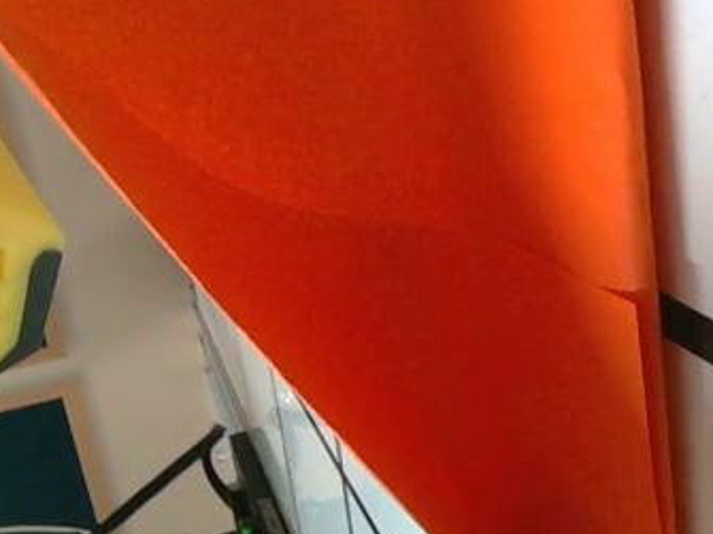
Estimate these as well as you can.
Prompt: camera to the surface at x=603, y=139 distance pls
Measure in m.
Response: Roughly 0.066 m

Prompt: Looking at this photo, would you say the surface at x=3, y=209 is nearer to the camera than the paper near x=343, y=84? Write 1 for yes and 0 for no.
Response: 0

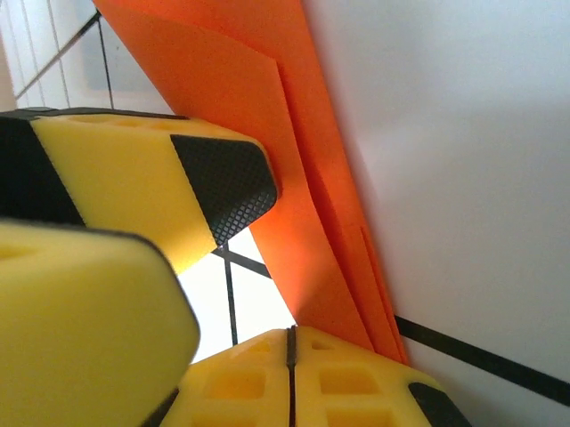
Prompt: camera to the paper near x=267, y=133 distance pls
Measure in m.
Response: Roughly 0.082 m

